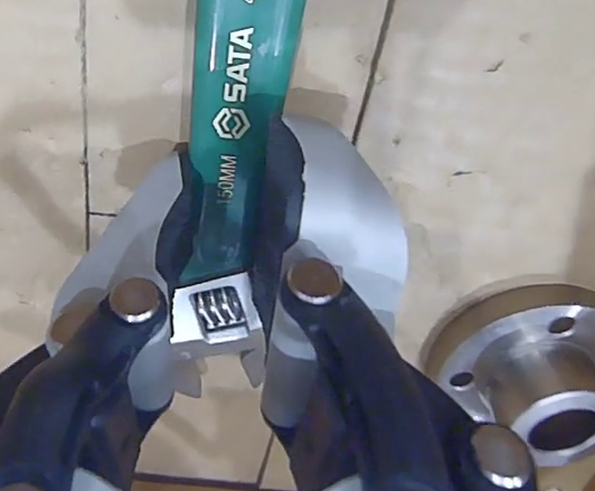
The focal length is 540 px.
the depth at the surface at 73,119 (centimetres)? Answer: I'd estimate 11.3 centimetres.
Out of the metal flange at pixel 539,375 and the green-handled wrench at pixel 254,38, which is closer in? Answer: That's the green-handled wrench.
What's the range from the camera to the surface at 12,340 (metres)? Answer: I'd estimate 0.152 metres.
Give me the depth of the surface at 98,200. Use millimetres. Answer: Roughly 126 millimetres.
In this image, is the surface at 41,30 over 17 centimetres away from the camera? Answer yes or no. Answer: no
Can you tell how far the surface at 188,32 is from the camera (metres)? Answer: About 0.104 metres from the camera.
